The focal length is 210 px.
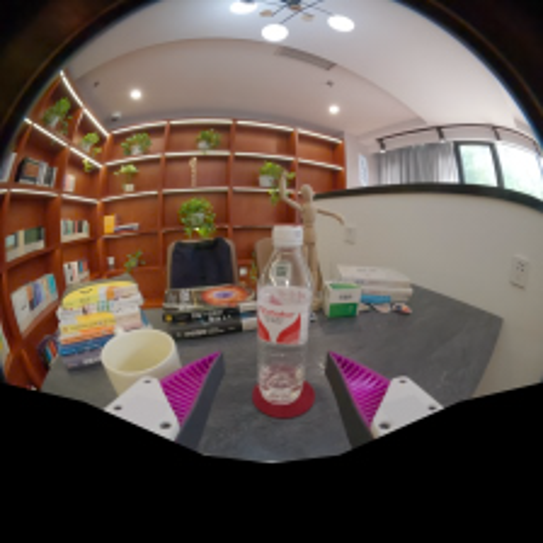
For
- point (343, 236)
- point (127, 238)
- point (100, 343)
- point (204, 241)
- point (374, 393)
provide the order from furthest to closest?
point (127, 238)
point (343, 236)
point (204, 241)
point (100, 343)
point (374, 393)

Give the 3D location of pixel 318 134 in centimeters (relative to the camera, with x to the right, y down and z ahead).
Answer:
(61.5, -181.0, 234.4)

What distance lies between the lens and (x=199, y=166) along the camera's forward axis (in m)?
2.142

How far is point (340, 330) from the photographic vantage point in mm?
443

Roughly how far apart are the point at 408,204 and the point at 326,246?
0.669m

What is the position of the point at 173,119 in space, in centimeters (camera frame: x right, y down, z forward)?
(-113.7, -173.1, 175.1)

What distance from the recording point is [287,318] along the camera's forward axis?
202 mm

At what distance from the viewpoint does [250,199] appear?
2.433 m

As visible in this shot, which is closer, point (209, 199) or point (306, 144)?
point (209, 199)

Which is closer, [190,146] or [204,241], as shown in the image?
[204,241]

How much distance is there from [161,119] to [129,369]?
105.09 inches

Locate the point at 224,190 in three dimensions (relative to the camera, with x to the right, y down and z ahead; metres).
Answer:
(-0.543, -0.908, 2.231)

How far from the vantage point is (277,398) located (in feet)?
0.761

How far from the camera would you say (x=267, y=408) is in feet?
0.759

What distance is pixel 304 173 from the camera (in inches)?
101.07

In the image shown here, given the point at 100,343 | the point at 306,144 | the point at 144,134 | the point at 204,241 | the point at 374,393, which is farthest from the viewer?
the point at 306,144

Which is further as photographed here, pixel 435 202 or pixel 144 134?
pixel 144 134

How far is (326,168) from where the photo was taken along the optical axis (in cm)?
266.2

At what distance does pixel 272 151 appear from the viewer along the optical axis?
240.4 cm

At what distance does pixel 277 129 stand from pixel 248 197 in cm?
99.4

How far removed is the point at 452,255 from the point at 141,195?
2.632 metres

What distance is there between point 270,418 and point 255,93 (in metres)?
2.475

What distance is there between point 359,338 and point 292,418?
0.818 feet
